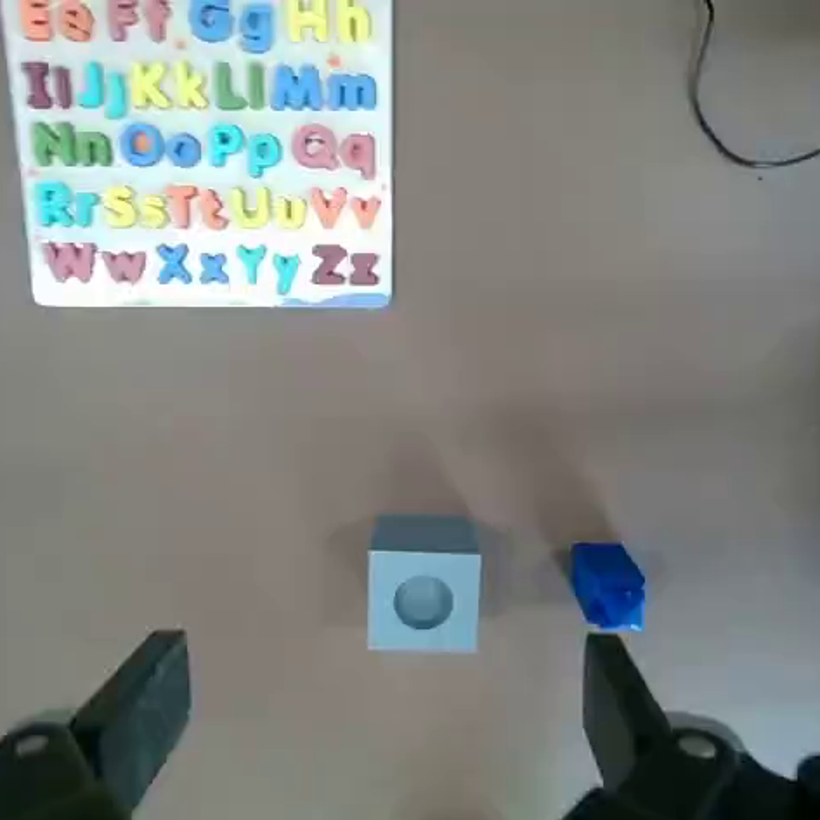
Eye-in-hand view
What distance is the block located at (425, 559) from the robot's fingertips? Approximately 39.1 cm.
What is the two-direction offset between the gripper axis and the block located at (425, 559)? Right 0.1 cm, down 10.5 cm.
